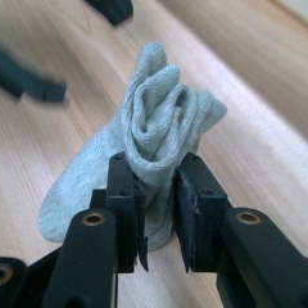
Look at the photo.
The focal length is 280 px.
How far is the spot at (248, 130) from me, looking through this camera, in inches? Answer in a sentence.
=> The range from the camera to the spot at (248, 130) is 5.6 in.
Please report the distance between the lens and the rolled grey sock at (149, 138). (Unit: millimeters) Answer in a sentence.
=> The rolled grey sock at (149, 138) is at a depth of 84 mm.
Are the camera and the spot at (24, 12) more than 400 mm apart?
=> No
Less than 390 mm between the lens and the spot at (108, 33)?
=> Yes
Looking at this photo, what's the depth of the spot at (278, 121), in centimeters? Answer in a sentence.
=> In this image, the depth of the spot at (278, 121) is roughly 14.1 cm.
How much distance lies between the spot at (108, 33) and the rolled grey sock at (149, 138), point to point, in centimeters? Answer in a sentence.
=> The straight-line distance between the spot at (108, 33) and the rolled grey sock at (149, 138) is 12.9 cm.
